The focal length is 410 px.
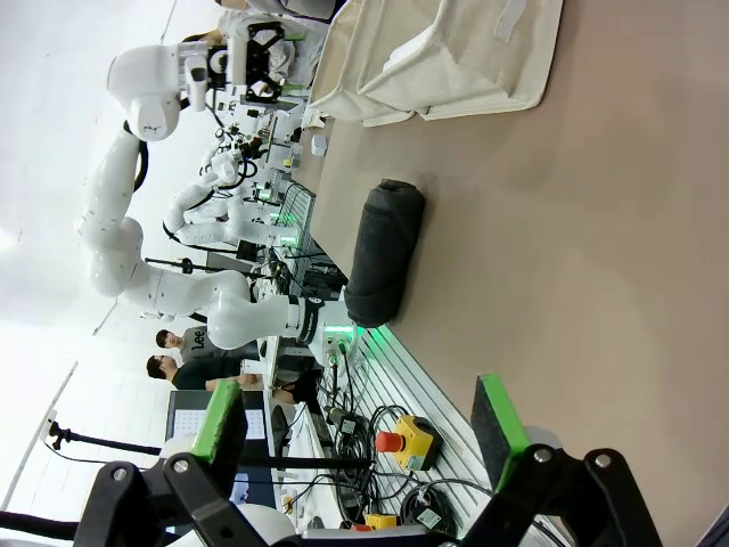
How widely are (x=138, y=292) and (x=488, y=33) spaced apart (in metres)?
0.849

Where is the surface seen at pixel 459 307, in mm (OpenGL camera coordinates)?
(105, -28, -456)

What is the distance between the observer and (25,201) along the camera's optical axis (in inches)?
149.03

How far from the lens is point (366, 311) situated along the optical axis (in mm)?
573

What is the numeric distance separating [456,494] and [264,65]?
77.4 cm

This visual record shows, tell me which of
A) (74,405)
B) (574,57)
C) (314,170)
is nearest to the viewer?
(574,57)

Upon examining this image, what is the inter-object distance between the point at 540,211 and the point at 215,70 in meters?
0.505

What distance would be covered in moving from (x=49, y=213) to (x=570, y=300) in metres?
5.518

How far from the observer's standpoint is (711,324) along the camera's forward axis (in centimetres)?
18.9

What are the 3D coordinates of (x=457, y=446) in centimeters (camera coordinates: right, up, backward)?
(15.0, -26.8, -63.1)

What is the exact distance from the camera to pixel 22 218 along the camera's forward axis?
3816 mm

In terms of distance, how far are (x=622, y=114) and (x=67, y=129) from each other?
5.439m

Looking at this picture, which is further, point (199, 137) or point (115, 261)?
point (199, 137)

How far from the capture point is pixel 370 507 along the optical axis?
32.53 inches

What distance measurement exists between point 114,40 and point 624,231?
5.534m

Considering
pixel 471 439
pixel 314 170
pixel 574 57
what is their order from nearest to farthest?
1. pixel 574 57
2. pixel 471 439
3. pixel 314 170

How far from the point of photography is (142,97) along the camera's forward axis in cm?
55.6

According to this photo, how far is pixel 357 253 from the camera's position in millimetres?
574

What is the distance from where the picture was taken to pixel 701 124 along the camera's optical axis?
0.201 metres

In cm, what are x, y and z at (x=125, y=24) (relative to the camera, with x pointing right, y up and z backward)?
(-290.8, 311.8, -372.1)

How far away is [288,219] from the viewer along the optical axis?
259.6 centimetres

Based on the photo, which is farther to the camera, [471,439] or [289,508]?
[289,508]

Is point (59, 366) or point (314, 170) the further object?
point (59, 366)
